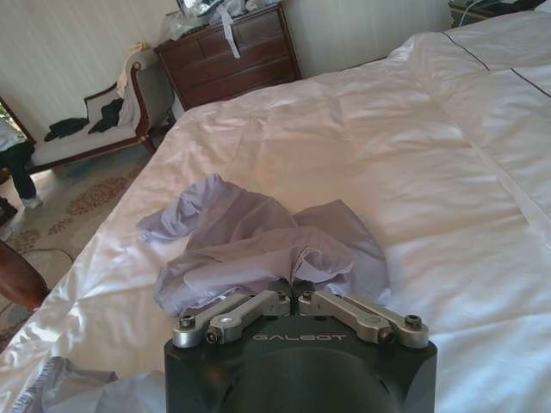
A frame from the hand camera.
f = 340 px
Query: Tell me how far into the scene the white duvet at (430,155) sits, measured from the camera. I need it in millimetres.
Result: Maybe 764 millimetres.
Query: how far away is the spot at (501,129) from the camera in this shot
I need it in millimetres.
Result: Roughly 701 millimetres.
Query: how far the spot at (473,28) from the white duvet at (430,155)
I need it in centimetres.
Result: Around 83.0 centimetres, point to point.
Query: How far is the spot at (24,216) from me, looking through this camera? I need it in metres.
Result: Looks like 3.164 metres.
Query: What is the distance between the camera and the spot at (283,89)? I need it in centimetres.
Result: It's roughly 155.9 centimetres from the lens.
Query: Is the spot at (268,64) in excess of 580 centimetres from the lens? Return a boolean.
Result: False
